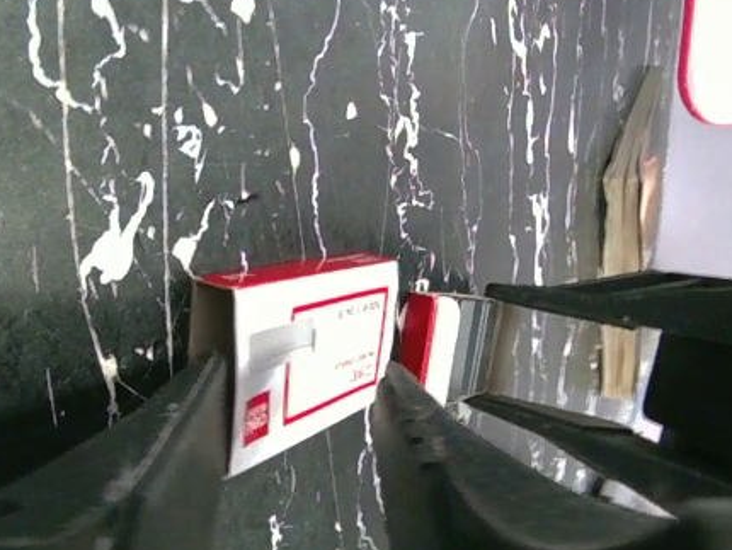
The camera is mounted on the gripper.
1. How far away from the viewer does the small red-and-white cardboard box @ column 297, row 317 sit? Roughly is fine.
About 6 in.
